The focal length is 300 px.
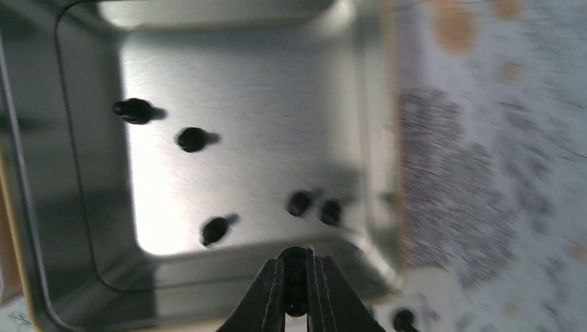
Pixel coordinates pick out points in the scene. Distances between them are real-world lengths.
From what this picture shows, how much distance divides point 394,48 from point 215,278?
0.637 feet

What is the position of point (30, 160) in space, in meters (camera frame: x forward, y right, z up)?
(0.146, -0.131, 0.004)

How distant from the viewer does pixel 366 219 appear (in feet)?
0.66

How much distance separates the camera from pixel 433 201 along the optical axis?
20.9 centimetres

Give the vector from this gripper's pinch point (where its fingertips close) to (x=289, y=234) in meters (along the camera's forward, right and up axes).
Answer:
(0.104, -0.005, -0.010)

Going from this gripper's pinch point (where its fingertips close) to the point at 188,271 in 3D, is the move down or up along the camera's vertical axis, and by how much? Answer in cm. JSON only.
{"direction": "down", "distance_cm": 3.4}

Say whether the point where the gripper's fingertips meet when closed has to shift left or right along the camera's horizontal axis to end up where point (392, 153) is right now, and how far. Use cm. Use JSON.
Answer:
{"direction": "right", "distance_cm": 5.0}

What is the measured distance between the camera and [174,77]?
0.18 meters

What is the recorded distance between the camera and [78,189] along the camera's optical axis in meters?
0.18

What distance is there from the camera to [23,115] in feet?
0.47

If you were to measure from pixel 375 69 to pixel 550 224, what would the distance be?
17.9cm

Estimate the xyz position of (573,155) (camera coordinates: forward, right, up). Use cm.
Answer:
(21.4, 20.3, 1.0)

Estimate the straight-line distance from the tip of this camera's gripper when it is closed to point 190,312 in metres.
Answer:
0.10

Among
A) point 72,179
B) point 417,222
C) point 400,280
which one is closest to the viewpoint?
point 400,280

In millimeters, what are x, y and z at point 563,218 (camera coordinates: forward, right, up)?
(218, 200, -37)

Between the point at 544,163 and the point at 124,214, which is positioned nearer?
the point at 124,214

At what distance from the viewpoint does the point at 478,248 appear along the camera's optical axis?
215 millimetres

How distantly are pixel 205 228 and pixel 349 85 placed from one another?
12.9cm

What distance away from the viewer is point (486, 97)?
205mm

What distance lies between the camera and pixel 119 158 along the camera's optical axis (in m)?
0.19

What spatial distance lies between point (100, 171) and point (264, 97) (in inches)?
4.46

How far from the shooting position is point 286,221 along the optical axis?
19.8 cm

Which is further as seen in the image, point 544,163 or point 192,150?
point 544,163

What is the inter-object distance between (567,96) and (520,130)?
42mm

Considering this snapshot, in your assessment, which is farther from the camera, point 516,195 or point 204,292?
point 516,195

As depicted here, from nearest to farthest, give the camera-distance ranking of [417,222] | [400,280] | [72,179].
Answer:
1. [400,280]
2. [72,179]
3. [417,222]

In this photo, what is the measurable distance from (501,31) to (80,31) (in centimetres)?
27.2
